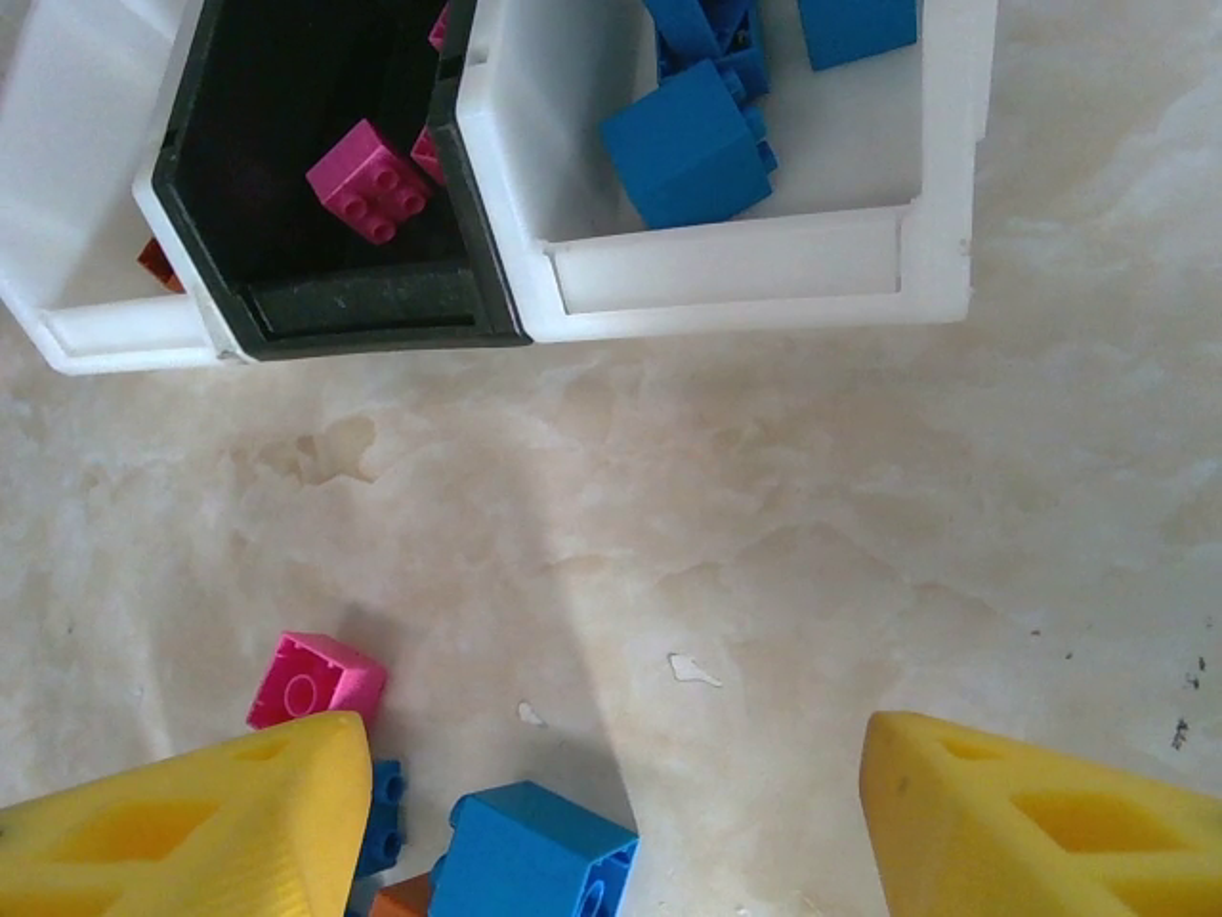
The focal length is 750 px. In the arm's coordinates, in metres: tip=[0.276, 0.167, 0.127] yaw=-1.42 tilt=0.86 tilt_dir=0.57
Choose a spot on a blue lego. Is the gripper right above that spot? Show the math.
Blue lego: at (531, 854)
Going straight down, the gripper lands at: (804, 727)
Error right in the picture: about -0.062 m
Error up in the picture: about -0.029 m
Picture right, in the arm's axes = (cos(yaw), sin(yaw)) = (cos(-1.42), sin(-1.42)) = (0.150, -0.989)
Picture up, in the arm's axes = (-sin(yaw), cos(yaw)) = (0.989, 0.150)
Move = error right * picture right + error up * picture up = -0.062 * (0.150, -0.989) + (-0.029) * (0.989, 0.150) = (-0.038, 0.057) m
Target = tip + move = (0.276, 0.167) + (-0.038, 0.057) = (0.238, 0.224) m
Length of the move = sqrt((-0.038)^2 + 0.057^2) = 0.069 m
Lined up (within 0.02 m)? 0.069 >= 0.02, so no
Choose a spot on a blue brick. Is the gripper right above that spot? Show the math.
Blue brick: at (846, 33)
Going straight down, the gripper lands at: (804, 727)
Error right in the picture: about 0.033 m
Error up in the picture: about 0.197 m
Picture right, in the arm's axes = (cos(yaw), sin(yaw)) = (cos(-1.42), sin(-1.42)) = (0.150, -0.989)
Picture up, in the arm's axes = (-sin(yaw), cos(yaw)) = (0.989, 0.150)
Move = error right * picture right + error up * picture up = 0.033 * (0.150, -0.989) + 0.197 * (0.989, 0.150) = (0.200, -0.003) m
Target = tip + move = (0.276, 0.167) + (0.200, -0.003) = (0.476, 0.164) m
Length of the move = sqrt(0.200^2 + (-0.003)^2) = 0.200 m
Lined up (within 0.02 m)? 0.200 >= 0.02, so no
